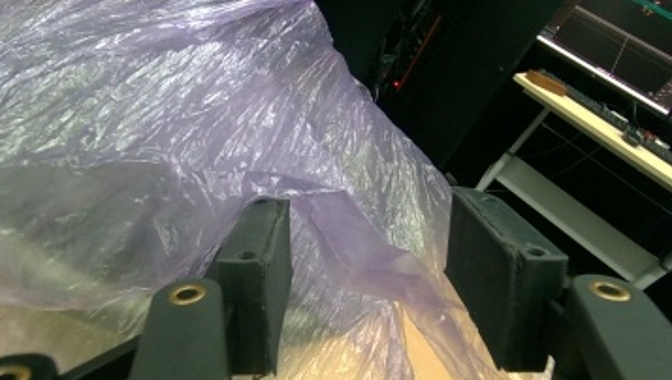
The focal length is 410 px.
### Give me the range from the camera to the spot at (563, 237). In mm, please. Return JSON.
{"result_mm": 2033}

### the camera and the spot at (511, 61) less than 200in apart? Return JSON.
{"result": true}

